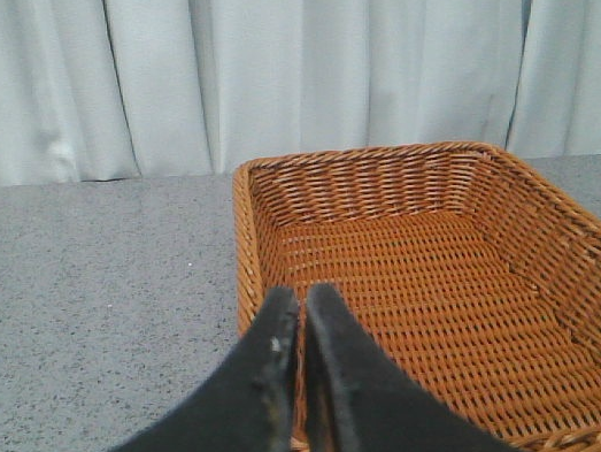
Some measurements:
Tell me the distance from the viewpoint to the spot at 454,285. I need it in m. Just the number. 0.413
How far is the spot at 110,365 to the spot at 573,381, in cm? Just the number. 27.6
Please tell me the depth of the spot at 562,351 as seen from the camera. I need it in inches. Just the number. 13.8
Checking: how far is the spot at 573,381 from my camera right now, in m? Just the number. 0.328
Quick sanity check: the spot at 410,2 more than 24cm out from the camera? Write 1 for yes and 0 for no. 1
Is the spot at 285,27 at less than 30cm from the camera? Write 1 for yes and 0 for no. 0
